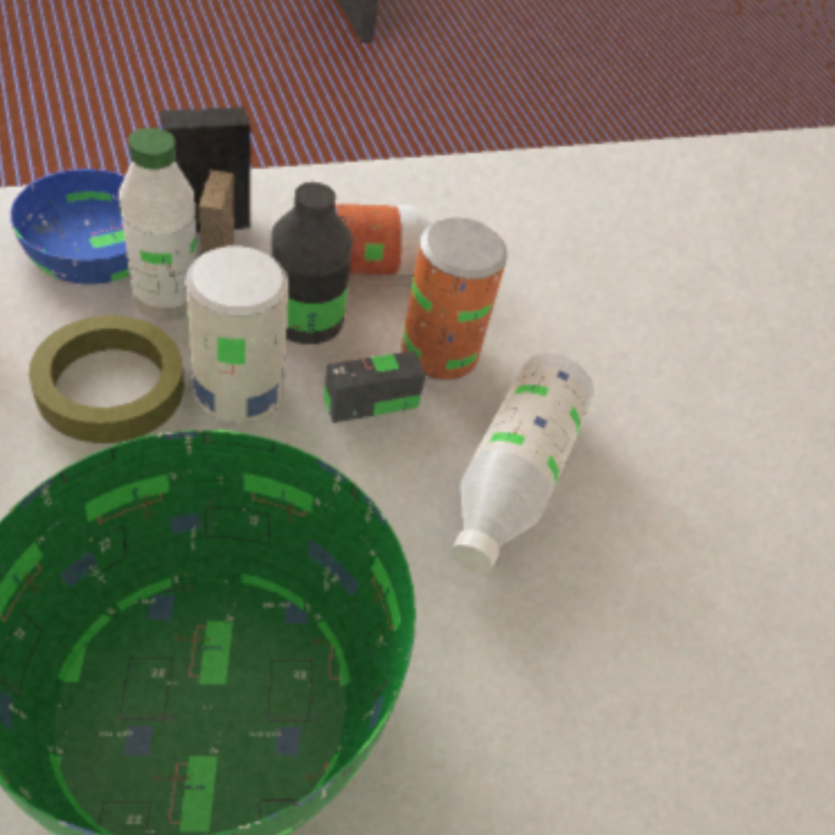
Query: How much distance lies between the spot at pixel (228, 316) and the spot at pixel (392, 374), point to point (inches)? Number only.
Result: 6
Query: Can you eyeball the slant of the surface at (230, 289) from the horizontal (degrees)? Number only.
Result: 0
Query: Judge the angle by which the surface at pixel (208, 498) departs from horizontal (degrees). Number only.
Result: 81
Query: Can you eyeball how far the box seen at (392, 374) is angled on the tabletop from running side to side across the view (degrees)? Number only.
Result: 19
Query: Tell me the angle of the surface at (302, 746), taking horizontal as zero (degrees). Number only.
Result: 0
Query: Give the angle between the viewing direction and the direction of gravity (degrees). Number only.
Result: 39
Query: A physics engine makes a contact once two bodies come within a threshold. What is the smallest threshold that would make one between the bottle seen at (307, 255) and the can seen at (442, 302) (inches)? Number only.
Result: 2
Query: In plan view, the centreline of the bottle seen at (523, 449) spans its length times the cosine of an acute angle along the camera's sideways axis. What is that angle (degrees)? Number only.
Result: 65
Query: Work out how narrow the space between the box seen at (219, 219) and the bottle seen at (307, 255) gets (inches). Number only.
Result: 2
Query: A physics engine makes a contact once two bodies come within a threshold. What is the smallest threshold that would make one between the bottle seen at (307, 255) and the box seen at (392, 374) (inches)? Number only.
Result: 2
